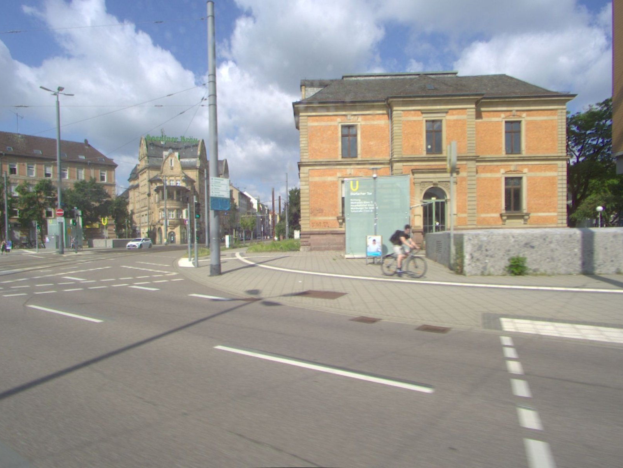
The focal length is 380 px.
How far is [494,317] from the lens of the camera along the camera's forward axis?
7.49 meters

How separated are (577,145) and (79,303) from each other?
2631 inches

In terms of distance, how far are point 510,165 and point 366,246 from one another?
18494 mm

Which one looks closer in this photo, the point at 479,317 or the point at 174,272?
the point at 479,317

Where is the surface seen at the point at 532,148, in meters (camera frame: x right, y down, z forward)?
(16.56, -6.12, 29.57)

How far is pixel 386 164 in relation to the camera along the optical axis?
2946cm

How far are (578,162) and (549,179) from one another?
35925mm

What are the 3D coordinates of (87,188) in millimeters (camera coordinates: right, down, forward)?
(-37956, -7342, 63264)

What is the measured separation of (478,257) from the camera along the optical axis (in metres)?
12.6

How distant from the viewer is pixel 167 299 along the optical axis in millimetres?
9614

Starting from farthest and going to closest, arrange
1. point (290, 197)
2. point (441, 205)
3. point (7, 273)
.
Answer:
point (290, 197) → point (441, 205) → point (7, 273)

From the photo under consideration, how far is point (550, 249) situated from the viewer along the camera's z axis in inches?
485

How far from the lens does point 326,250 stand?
29305 millimetres

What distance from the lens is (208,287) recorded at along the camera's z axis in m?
11.9

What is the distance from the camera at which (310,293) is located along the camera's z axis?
1049 centimetres

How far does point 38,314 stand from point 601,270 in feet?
49.7

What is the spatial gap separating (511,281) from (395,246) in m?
3.54

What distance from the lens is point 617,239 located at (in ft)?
39.6

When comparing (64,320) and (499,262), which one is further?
(499,262)

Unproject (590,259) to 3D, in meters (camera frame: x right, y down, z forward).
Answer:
(8.59, 0.76, 12.17)

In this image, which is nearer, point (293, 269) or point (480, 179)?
point (293, 269)

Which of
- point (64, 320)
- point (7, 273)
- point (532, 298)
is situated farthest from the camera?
point (7, 273)

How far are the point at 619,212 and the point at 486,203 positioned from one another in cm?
1672
